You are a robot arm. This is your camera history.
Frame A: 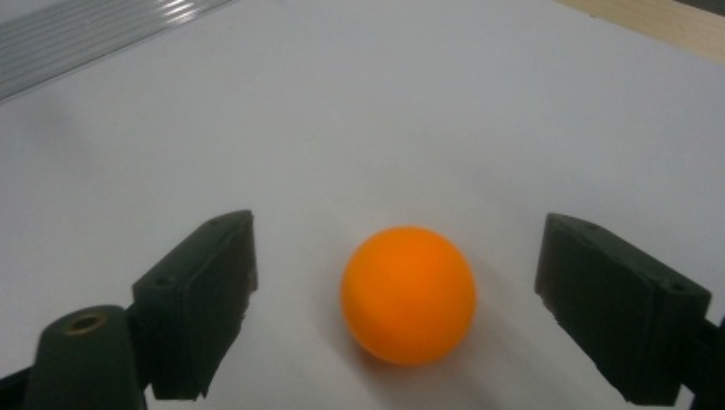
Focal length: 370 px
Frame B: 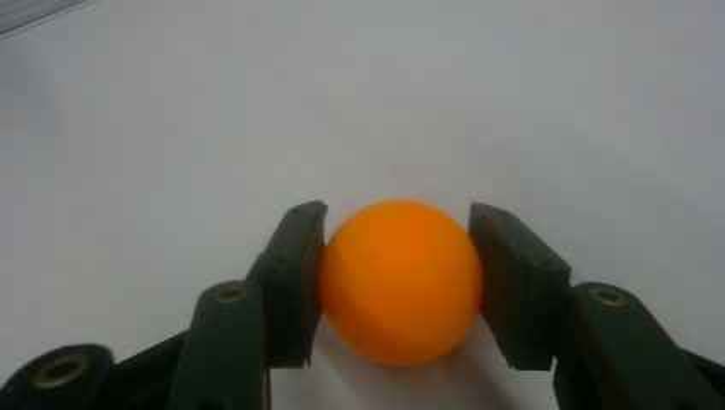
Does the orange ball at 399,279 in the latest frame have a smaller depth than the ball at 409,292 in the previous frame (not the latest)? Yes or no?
Yes

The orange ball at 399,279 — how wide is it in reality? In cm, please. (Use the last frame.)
3.5 cm

